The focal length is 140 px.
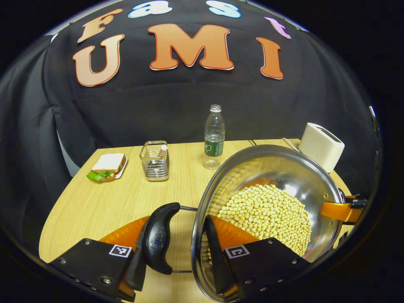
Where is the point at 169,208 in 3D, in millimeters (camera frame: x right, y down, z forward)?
(-31, 67, 124)

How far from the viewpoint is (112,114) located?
49.3cm

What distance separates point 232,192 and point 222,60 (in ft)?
1.776

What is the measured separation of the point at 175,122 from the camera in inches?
23.51

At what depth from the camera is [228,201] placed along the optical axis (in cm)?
18.4

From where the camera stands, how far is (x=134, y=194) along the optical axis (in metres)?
0.272

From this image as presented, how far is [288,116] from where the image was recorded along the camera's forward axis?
0.669 metres

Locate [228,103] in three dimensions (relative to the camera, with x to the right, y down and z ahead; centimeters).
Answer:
(12.8, -24.4, 56.8)

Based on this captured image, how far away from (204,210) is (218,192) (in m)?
0.045

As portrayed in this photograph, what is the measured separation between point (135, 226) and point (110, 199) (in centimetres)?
22.4

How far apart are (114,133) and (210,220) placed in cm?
64.1

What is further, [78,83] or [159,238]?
[78,83]

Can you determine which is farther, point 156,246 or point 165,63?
point 165,63

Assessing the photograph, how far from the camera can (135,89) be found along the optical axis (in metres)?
0.458

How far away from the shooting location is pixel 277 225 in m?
0.146

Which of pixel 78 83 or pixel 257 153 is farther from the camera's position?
pixel 78 83

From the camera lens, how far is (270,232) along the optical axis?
13.8 centimetres
